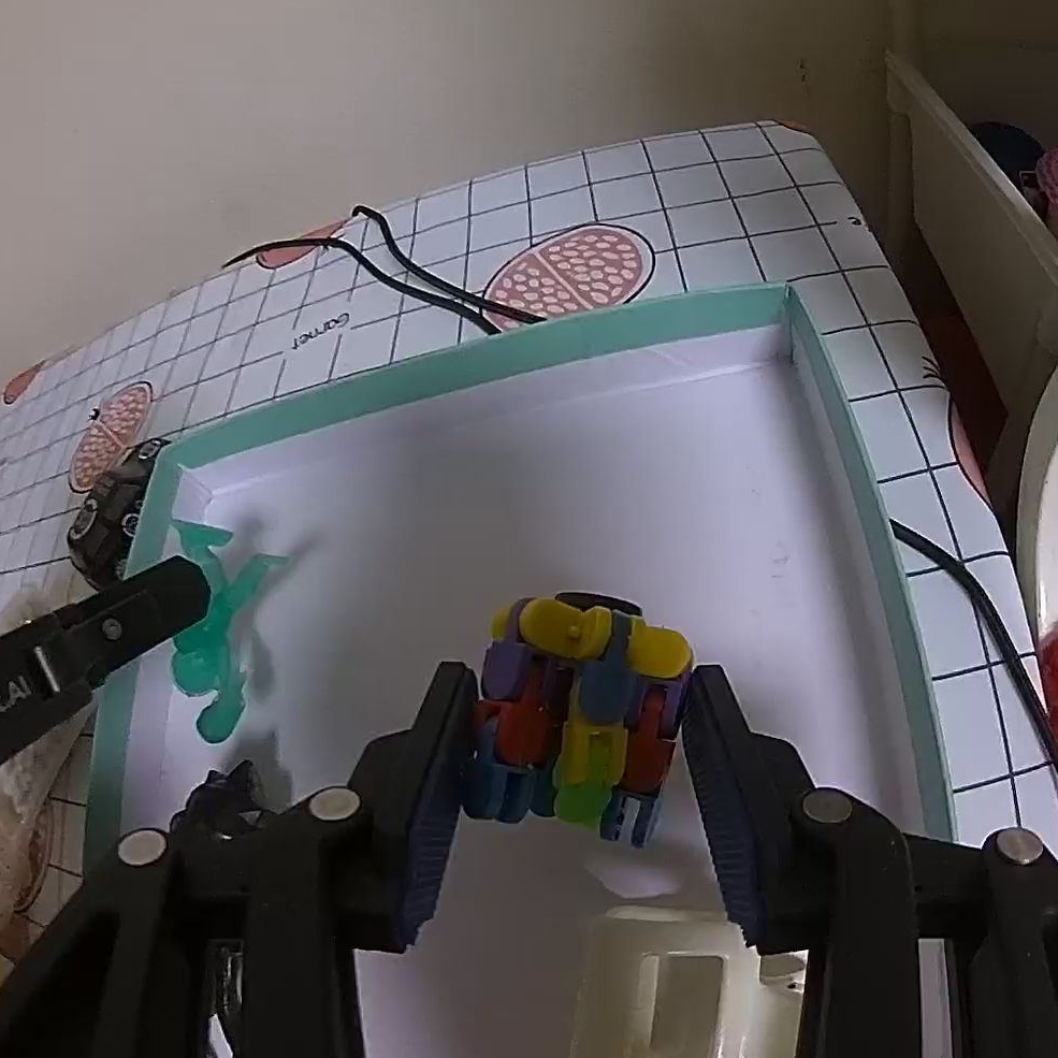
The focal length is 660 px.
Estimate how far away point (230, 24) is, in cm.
23.9
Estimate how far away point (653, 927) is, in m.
0.098
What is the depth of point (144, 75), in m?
0.250
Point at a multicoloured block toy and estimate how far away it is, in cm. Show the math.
Position in the image: (581, 707)
Opposite edges: (480, 696), (678, 732)
Size in pixels = √((678 - 480)² + (732 - 696)²) = 201 px
True size ≈ 3.4 cm
Distance = focal length · true size / size in pixels = 660 · 3.4 / 201 = 11.2 cm
